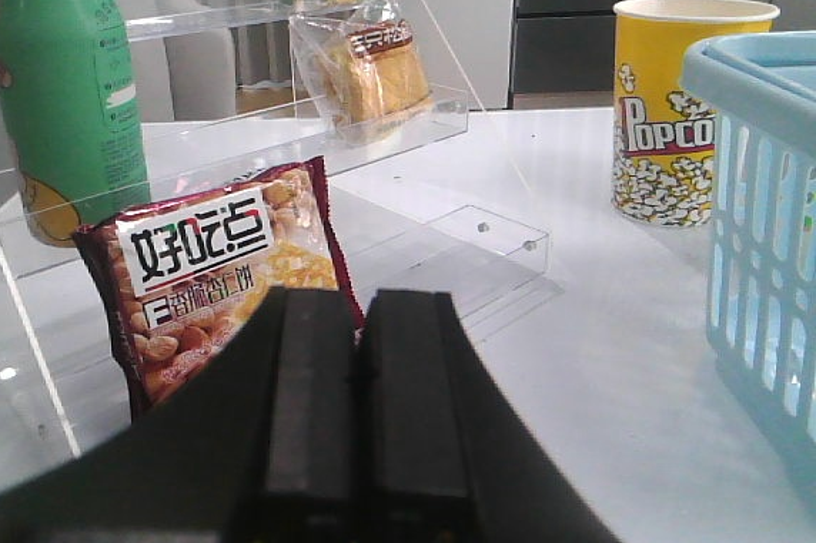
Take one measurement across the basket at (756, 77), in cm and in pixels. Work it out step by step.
Physical size: about 20.6 cm
Opposite edges: (748, 34), (748, 411)
Size in the image = 411 - 34 = 377 px
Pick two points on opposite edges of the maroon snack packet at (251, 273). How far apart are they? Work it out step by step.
Physical size: about 13.4 cm
Opposite edges: (109, 320), (337, 245)
Size in the image = sqrt((337 - 109)^2 + (320 - 245)^2) = 240 px
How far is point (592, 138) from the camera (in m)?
0.81
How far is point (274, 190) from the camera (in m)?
0.38
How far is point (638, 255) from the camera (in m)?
0.55
